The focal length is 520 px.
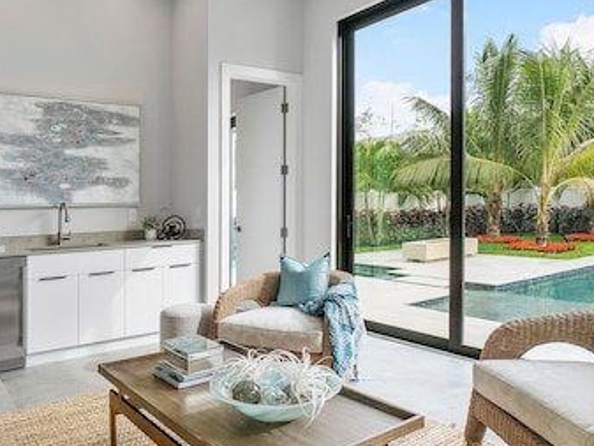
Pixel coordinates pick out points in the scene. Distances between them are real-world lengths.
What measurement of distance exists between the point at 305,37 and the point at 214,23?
98 centimetres

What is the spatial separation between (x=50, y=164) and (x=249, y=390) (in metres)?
3.12

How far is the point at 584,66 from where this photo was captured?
316cm

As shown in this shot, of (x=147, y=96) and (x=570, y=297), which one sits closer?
(x=570, y=297)

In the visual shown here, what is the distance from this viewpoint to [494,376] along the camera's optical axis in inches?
85.9

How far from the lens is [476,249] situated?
3.72 metres

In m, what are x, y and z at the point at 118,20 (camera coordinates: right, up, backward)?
(-1.57, 1.78, -4.39)

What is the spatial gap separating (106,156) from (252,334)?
2.25 metres

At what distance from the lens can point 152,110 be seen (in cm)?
461

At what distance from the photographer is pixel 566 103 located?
10.7 ft

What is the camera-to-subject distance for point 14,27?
3.86 m

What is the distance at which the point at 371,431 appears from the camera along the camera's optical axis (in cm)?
171

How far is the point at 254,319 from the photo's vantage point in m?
3.06

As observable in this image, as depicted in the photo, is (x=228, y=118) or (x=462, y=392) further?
(x=228, y=118)

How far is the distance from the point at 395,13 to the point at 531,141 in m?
1.57

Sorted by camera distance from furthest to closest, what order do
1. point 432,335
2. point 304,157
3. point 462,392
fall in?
point 304,157 → point 432,335 → point 462,392

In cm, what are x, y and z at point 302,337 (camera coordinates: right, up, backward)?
(2, -64, -298)

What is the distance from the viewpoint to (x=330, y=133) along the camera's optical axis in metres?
4.57

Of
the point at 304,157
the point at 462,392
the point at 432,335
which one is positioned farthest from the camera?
the point at 304,157

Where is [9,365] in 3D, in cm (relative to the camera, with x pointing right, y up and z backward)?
(-198, -98, -343)

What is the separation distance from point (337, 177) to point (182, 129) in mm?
1446

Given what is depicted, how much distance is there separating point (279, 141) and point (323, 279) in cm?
197

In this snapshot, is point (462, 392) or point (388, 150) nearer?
point (462, 392)
